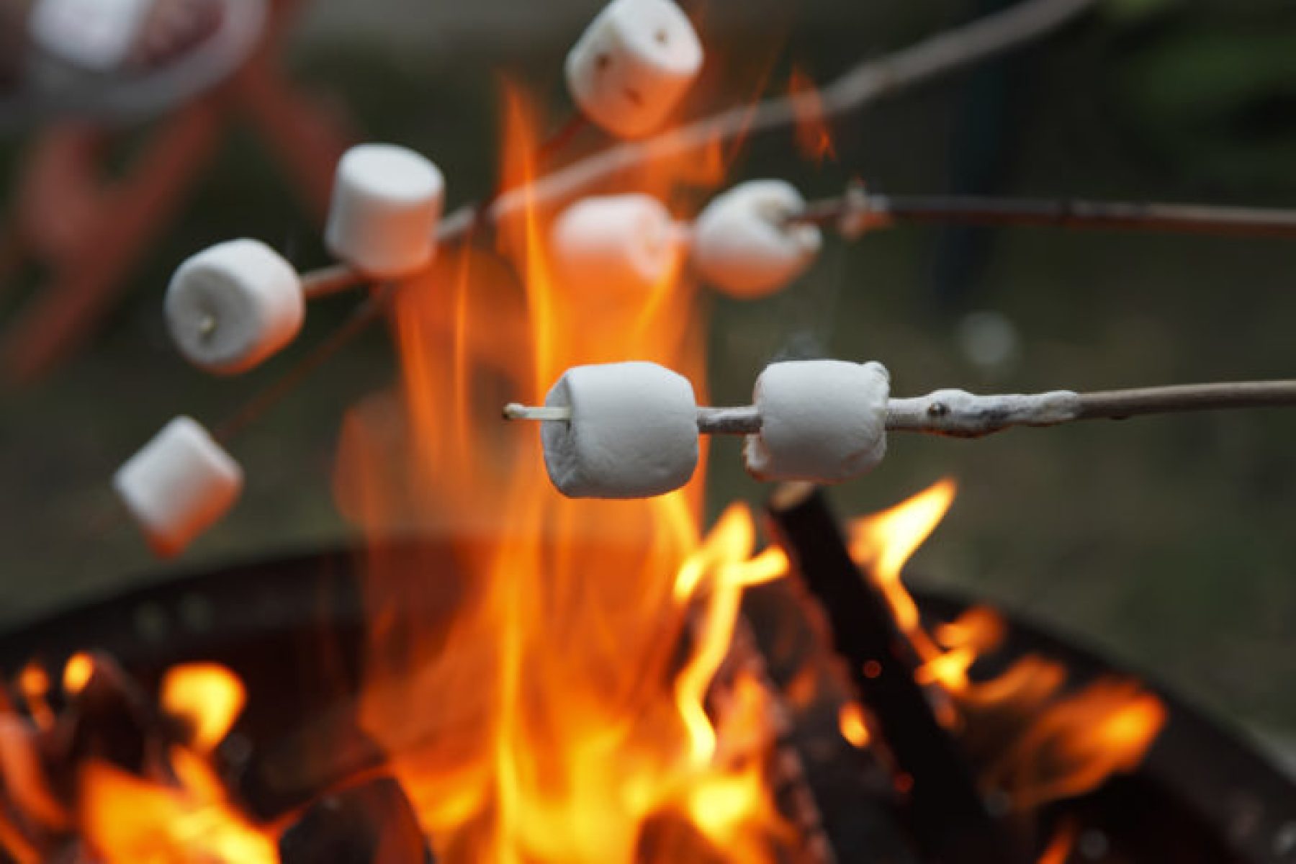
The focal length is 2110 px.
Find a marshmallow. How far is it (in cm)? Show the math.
Pixel: (621, 432)
Endpoints: (544, 444), (696, 419)
Size in pixels = √((696 - 544)² + (444 - 419)²) = 154 px
True size ≈ 3.0 cm
Distance from the camera = focal length × true size / size in pixels = 2110 × 3.0 / 154 = 41.1 cm
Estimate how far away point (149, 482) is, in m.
0.53
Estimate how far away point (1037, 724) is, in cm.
57.5
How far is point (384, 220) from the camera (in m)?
0.51
